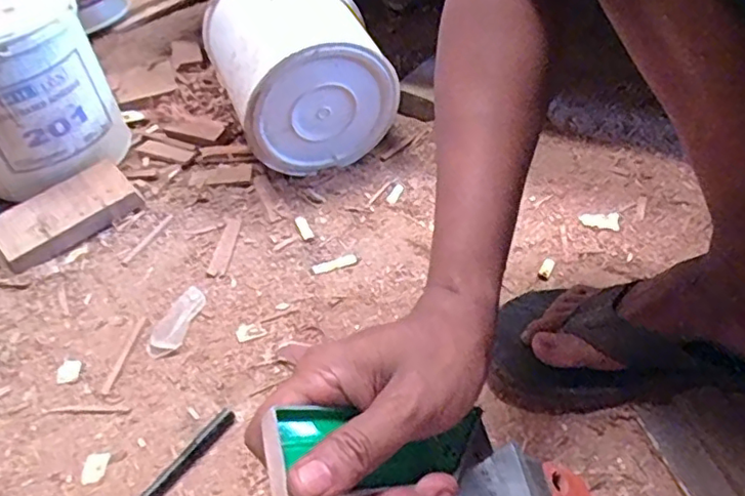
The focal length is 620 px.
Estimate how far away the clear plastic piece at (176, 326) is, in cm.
58.1
